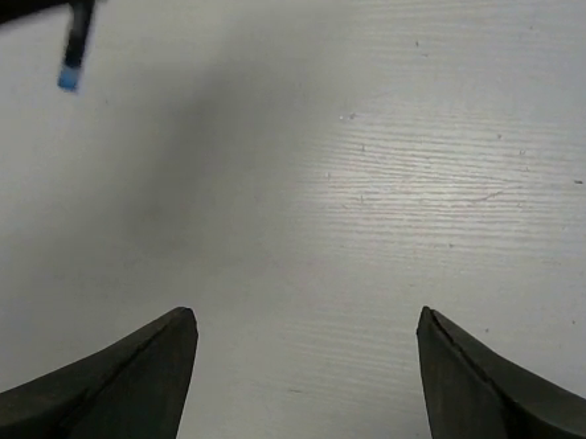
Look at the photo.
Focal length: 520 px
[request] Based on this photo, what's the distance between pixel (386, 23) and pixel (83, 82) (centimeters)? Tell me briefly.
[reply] Between pixel (386, 23) and pixel (83, 82), the distance is 23.1 cm.
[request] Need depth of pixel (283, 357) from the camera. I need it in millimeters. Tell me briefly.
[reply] Pixel (283, 357) has a depth from the camera of 328 mm.
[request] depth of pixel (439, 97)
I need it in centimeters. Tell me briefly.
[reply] The range from the camera to pixel (439, 97) is 31.6 cm.
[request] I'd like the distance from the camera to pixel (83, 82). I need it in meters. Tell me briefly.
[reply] Looking through the camera, pixel (83, 82) is about 0.410 m away.
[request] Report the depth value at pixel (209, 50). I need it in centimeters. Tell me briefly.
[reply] Along the camera's viewing axis, pixel (209, 50) is 37.6 cm out.
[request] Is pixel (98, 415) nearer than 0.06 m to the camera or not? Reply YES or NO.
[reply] NO.
